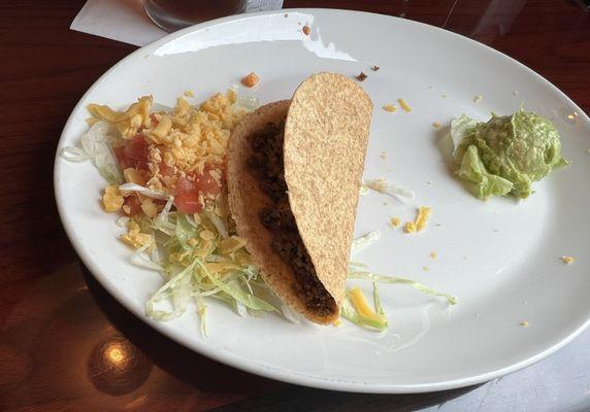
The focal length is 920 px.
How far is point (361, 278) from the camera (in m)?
0.47
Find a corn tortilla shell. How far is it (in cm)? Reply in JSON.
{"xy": [307, 182], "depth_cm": 45.9}
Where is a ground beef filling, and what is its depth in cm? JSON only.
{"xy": [285, 218], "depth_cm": 45.8}
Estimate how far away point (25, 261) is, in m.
0.44
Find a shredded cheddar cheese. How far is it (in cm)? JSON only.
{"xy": [363, 305], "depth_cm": 45.0}
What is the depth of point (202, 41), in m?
0.54
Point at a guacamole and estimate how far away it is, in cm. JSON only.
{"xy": [505, 152], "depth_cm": 54.1}
